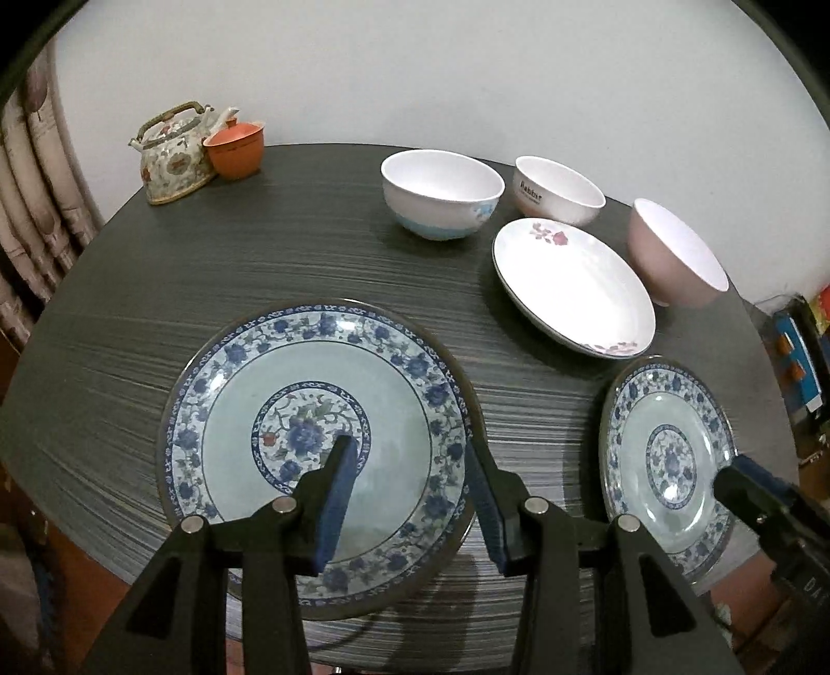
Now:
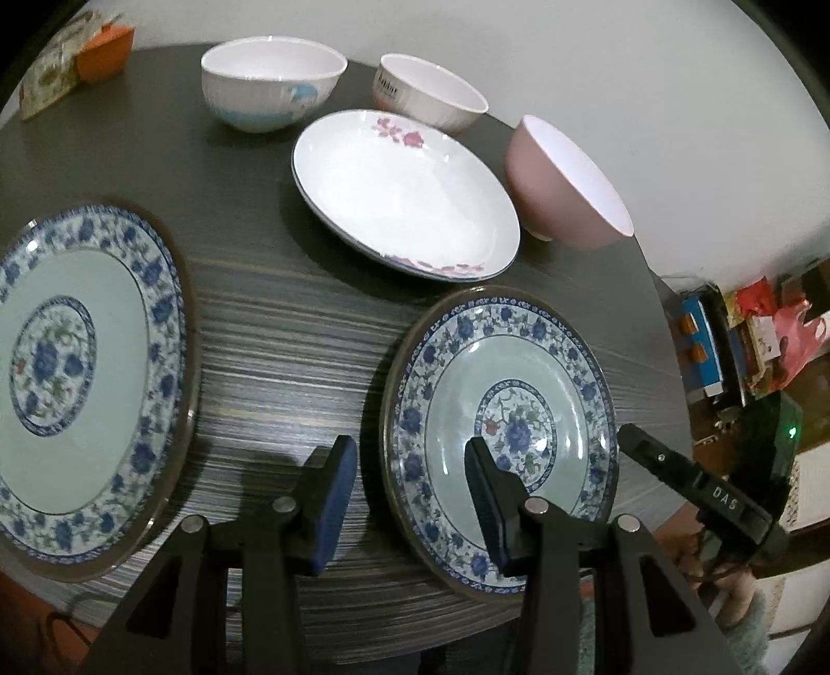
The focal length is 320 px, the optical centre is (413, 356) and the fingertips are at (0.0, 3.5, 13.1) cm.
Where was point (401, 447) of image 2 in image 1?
[611, 479]
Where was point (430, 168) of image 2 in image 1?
[579, 263]
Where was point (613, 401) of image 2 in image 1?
[732, 431]
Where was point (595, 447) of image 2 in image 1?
[721, 469]
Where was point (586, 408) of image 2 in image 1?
[713, 438]
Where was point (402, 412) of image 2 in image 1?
[609, 454]
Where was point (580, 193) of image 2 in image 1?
[686, 265]
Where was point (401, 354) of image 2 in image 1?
[604, 415]
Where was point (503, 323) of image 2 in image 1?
[654, 383]
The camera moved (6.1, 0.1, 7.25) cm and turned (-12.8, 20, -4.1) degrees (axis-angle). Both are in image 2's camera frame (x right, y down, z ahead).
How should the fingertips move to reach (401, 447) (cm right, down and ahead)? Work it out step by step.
Same point in image 1: (611, 479)
Lens distortion: too large to triangulate
Estimated depth: about 13.9 cm
Right of the camera = (x - centre x) * depth / focal length = (401 - 413) * 13.9 / 320 = -0.5 cm
Down from the camera = (y - centre y) * depth / focal length = (447 - 356) * 13.9 / 320 = 4.0 cm
From the fingertips = (right, down, depth) - fingertips = (-0.5, 4.0, 13.9) - (0.0, 3.5, 13.1) = (-0.5, 0.5, 0.8) cm
Is that point where the fingertips would close? maybe
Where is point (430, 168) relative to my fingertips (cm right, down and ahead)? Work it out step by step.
Same point in image 1: (579, 263)
Lens distortion: too large to triangulate
Estimated depth: about 23.4 cm
Right of the camera: about 1.5 cm
Down from the camera: about -15.8 cm
From the fingertips = (right, down, depth) - fingertips = (1.5, -15.8, 23.4) - (0.0, 3.5, 13.1) = (1.5, -19.3, 10.3) cm
Is that point where the fingertips would close? no
